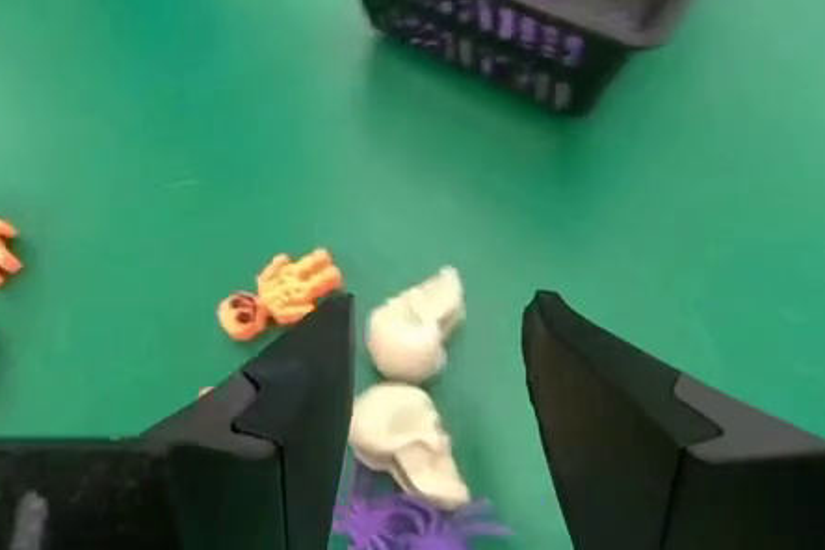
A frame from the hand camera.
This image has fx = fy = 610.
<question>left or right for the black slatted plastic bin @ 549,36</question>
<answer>Right, as far as I can tell.</answer>
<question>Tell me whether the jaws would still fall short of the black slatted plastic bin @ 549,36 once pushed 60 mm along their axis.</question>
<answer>yes</answer>
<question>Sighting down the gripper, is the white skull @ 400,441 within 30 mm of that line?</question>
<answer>no</answer>
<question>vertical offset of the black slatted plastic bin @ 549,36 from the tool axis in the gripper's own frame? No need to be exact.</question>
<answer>43 mm up in the tool frame.</answer>
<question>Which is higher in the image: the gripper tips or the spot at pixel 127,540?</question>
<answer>In the image, the gripper tips appear higher than the spot at pixel 127,540.</answer>
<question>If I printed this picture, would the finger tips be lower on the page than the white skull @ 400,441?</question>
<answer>No.</answer>
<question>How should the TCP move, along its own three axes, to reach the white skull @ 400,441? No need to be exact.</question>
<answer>Go 6 mm left, 44 mm down and 19 mm forward.</answer>
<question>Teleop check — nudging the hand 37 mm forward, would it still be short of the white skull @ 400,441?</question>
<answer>no</answer>
